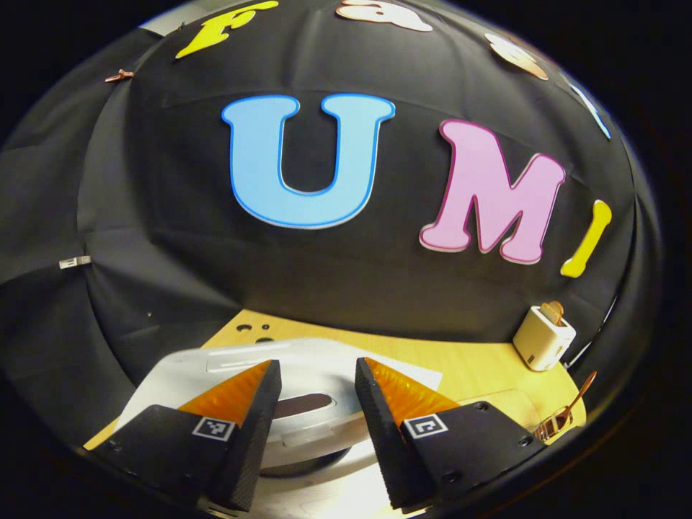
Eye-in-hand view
> Depth reading at pixel <253, 300>?
62 cm
> What's the camera's distance to pixel <272, 290>?
58 cm
> Is pixel <179, 294> more distant from the camera than 30 cm? Reply YES or NO.
YES
> Depth check: is pixel <187, 335> in front of pixel <397, 187> from the camera's point of view? Reply YES or NO.
NO
